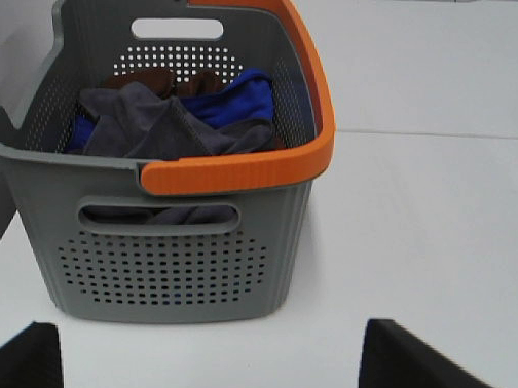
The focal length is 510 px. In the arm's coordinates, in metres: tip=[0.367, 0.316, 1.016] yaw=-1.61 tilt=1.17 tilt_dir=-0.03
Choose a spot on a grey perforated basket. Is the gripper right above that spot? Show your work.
Grey perforated basket: pixel (114, 272)
Spot straight below the gripper: below the picture
Error right in the picture ≈ -0.076 m
Error up in the picture ≈ 0.213 m
Picture right, in the arm's axes = (cos(yaw), sin(yaw)) = (cos(-1.61), sin(-1.61)) = (-0.039, -0.999)
Picture up, in the arm's axes = (-sin(yaw), cos(yaw)) = (0.999, -0.039)
Move = error right · picture right + error up · picture up = -0.076 · (-0.039, -0.999) + 0.213 · (0.999, -0.039) = (0.216, 0.068) m
Target = tip + move = (0.367, 0.316) + (0.216, 0.068) = (0.583, 0.384) m
Length of the move = √(0.216² + 0.068²) = 0.226 m
Lined up (within 0.02 m)? 0.226 ≥ 0.02, so no
